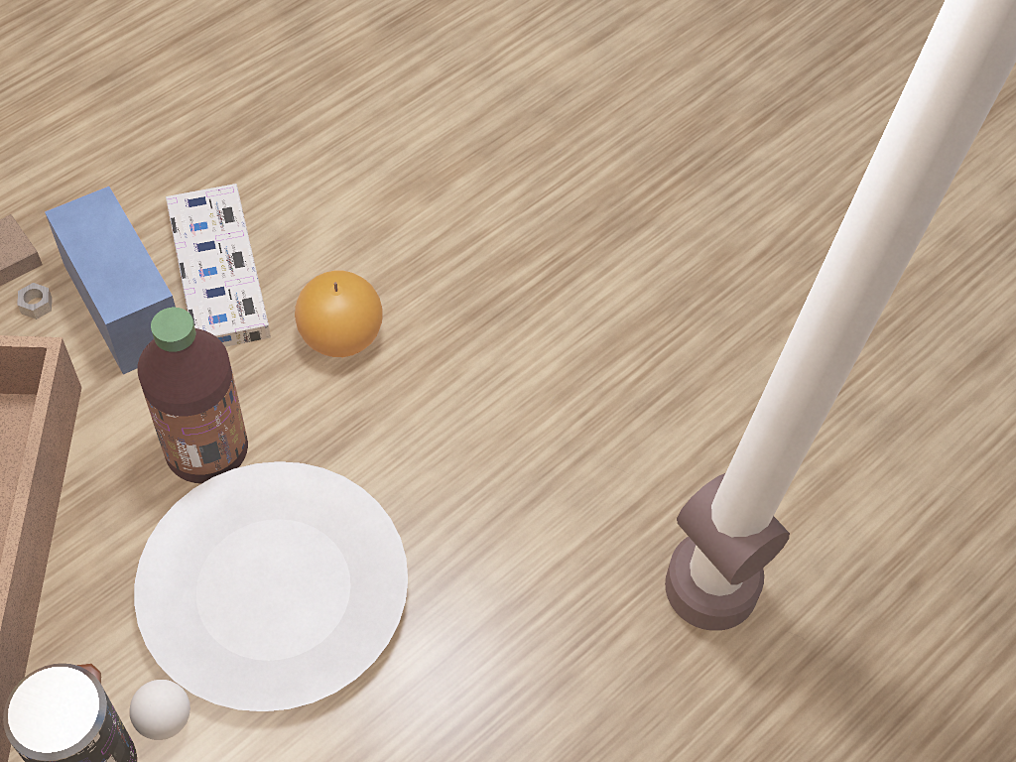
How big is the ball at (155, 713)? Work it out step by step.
True size ≈ 4.2 cm
Edges: (138, 731), (181, 687)
Apparent size = sqrt((181 - 138)^2 + (731 - 687)^2) = 62 px
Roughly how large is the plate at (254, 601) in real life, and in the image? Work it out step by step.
True size ≈ 20.5 cm
Edges: (175, 681), (365, 491)
Apparent size = sqrt((365 - 175)^2 + (681 - 491)^2) = 269 px
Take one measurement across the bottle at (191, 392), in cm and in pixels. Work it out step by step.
True size ≈ 6.5 cm
Edges: (149, 407), (234, 379)
Apparent size = sqrt((234 - 149)^2 + (407 - 379)^2) = 89 px
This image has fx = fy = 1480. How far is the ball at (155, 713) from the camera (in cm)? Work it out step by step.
Distance = focal length * true size / apparent size = 1480 * 4.2 / 62 = 100.3 cm
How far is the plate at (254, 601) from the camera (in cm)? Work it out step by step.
Distance = focal length * true size / apparent size = 1480 * 20.5 / 269 = 112.8 cm
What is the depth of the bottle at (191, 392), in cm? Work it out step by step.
Distance = focal length * true size / apparent size = 1480 * 6.5 / 89 = 108.1 cm
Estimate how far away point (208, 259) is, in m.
1.286
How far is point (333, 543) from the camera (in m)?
1.164
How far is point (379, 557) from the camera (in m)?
1.149
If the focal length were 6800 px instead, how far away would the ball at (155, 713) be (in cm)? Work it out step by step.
Distance = focal length * true size / apparent size = 6800 * 4.2 / 62 = 460.6 cm
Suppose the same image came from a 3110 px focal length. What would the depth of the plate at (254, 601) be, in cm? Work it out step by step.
Distance = focal length * true size / apparent size = 3110 * 20.5 / 269 = 237.0 cm
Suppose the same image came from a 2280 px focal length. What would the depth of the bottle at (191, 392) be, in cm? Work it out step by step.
Distance = focal length * true size / apparent size = 2280 * 6.5 / 89 = 166.5 cm
